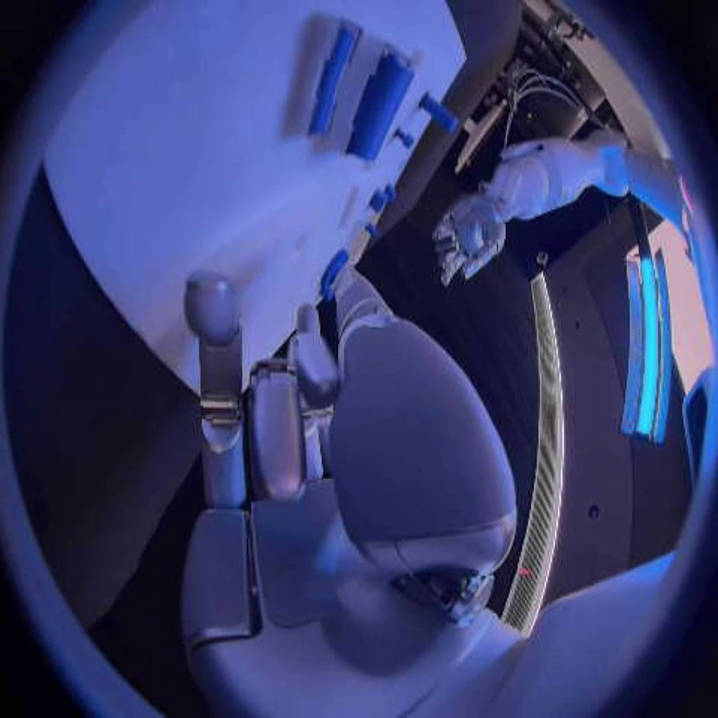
### Please determine whether the point at [289, 290] is closer to the camera than the point at [483, 367].
Yes.

### Please determine whether the point at [216, 262] is closer to the camera than the point at [252, 341].
Yes.

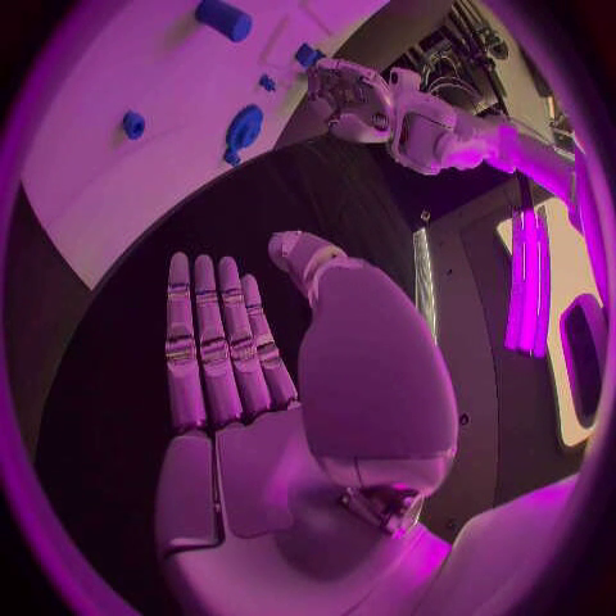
### Please determine whether the point at [277, 126] is closer to the camera than the point at [207, 144].
No.

### Please determine whether the point at [261, 118] is closer to the camera than the point at [191, 158].
No.

